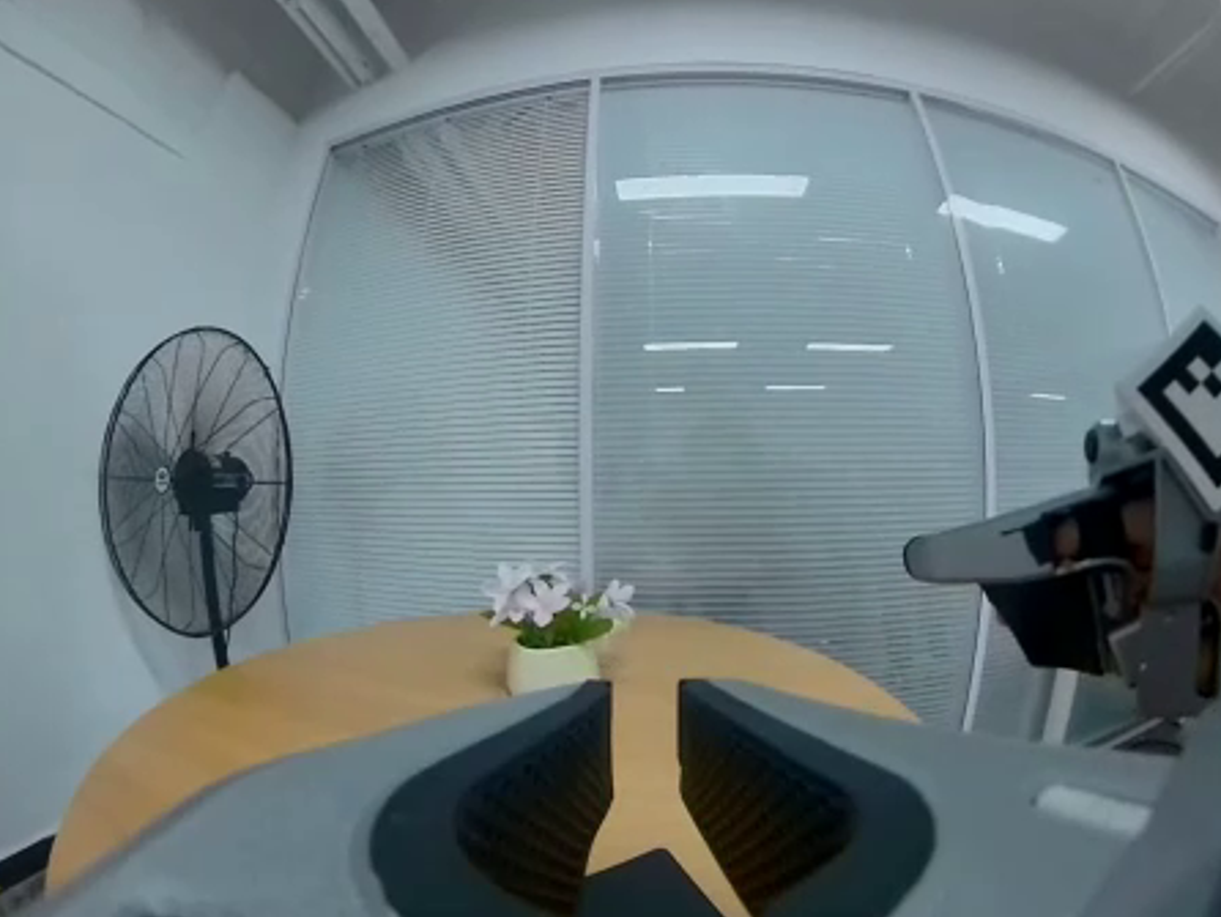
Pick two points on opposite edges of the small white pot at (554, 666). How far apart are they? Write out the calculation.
True size ≈ 12.1 cm
Edges: (507, 669), (598, 669)
Size in pixels = 598 - 507 = 91 px
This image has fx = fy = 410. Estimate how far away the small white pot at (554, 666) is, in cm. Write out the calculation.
Depth = focal length · true size / size in pixels = 410 · 12.1 / 91 = 54.5 cm
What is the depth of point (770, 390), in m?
1.023
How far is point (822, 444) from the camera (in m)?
1.011
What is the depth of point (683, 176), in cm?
104.9
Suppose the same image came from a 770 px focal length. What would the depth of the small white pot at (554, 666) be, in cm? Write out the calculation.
Depth = focal length · true size / size in pixels = 770 · 12.1 / 91 = 102.4 cm
